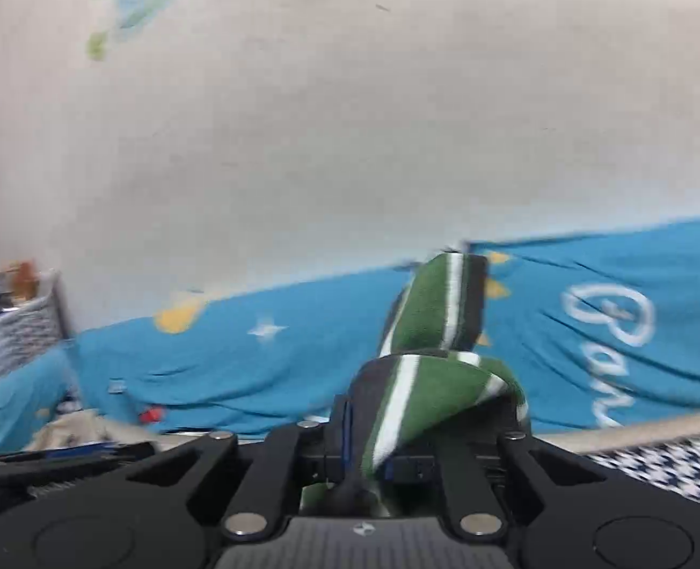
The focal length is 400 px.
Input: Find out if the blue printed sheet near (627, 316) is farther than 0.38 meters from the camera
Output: no
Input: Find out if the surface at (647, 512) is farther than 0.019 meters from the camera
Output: yes
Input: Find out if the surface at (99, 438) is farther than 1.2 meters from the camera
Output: no
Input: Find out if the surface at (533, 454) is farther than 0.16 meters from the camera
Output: no
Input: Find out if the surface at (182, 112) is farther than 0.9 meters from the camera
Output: no
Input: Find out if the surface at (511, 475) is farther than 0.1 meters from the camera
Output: no
